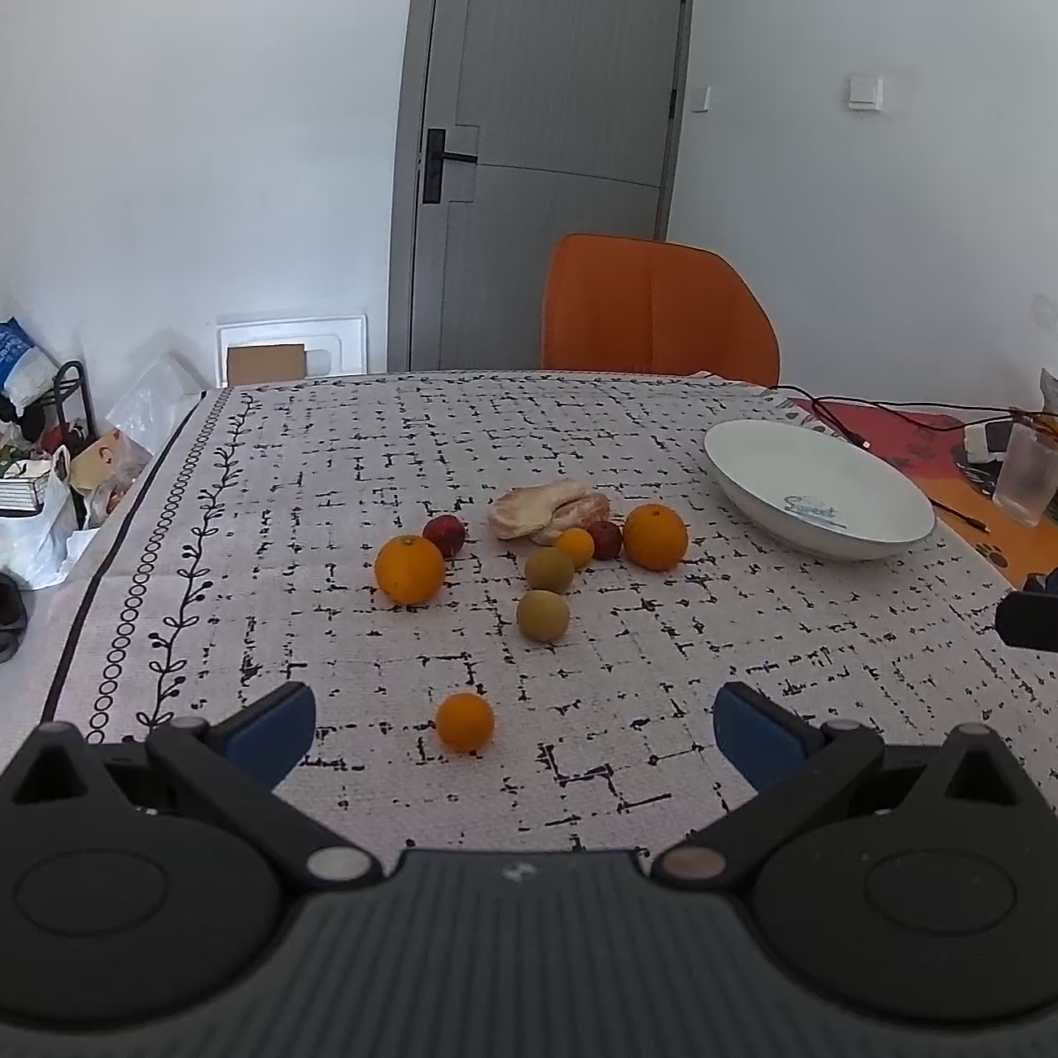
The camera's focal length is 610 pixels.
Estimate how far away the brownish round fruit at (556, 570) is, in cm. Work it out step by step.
Actual span ≈ 2.8 cm
Endpoints: (526, 564), (574, 574)
Apparent span = √((574 − 526)² + (574 − 564)²) = 49 px
Depth = focal length × actual span ÷ apparent span = 610 × 2.8 ÷ 49 = 34.9 cm
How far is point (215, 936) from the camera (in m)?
0.044
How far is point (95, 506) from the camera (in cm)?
142.3
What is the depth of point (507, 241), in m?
1.698
